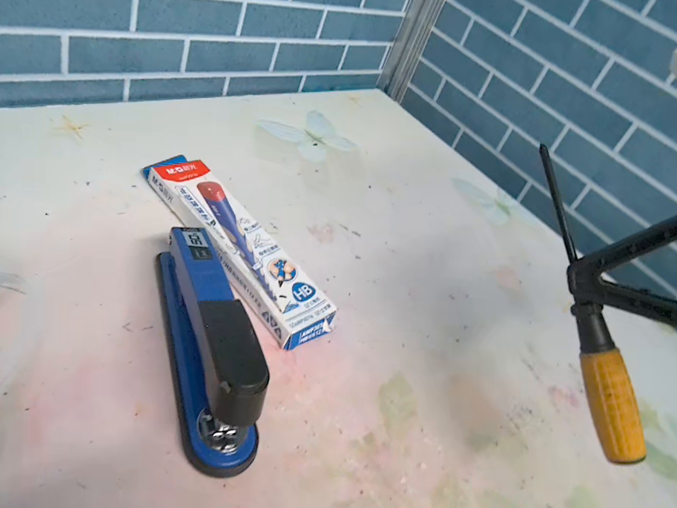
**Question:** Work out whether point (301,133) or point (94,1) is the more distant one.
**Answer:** point (301,133)

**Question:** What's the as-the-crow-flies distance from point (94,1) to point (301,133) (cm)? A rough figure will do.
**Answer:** 23

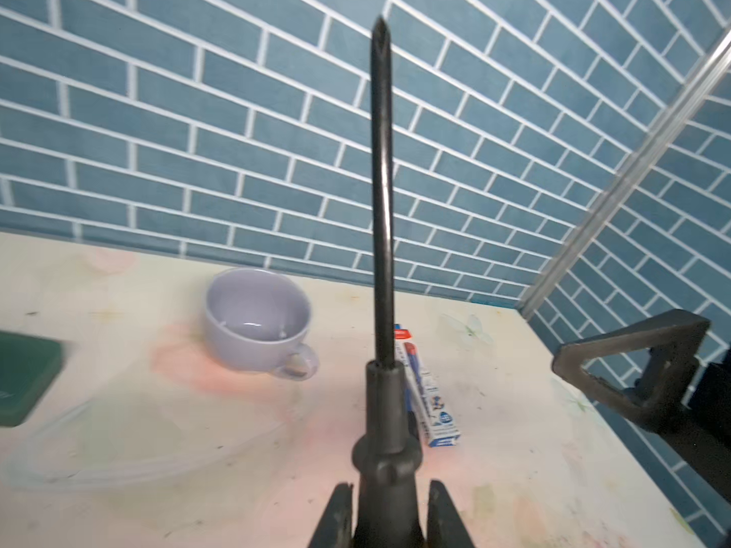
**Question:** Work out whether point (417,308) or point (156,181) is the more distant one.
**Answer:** point (417,308)

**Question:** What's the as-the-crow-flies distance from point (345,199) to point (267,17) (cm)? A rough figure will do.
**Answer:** 23

